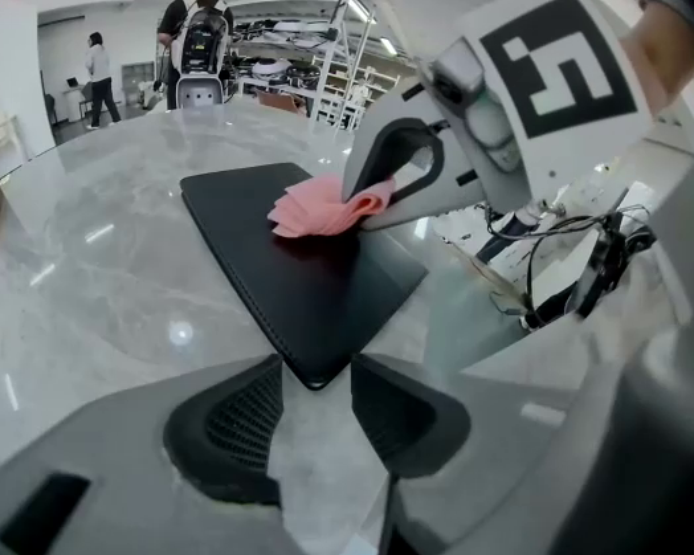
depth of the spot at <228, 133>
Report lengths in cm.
27.0 centimetres
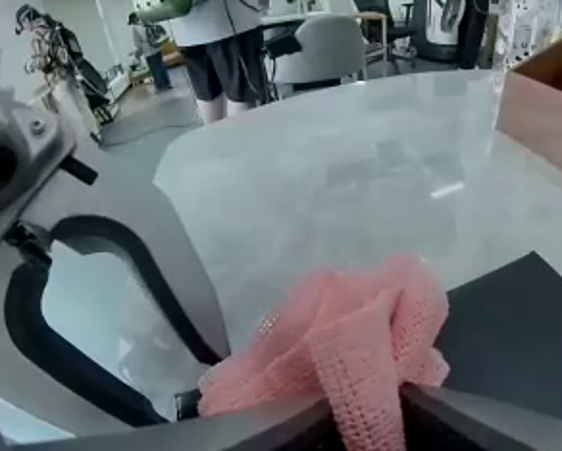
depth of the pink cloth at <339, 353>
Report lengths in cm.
8.0 centimetres
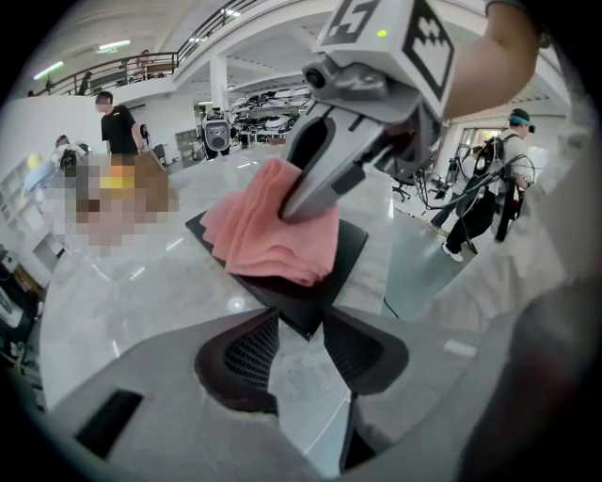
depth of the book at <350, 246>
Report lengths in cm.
16.3 centimetres
